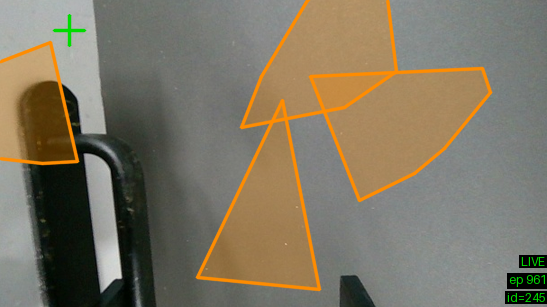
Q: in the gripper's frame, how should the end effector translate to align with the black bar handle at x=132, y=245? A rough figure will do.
left: 0.04 m, up: 0.04 m

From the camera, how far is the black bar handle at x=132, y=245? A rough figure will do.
0.13 m

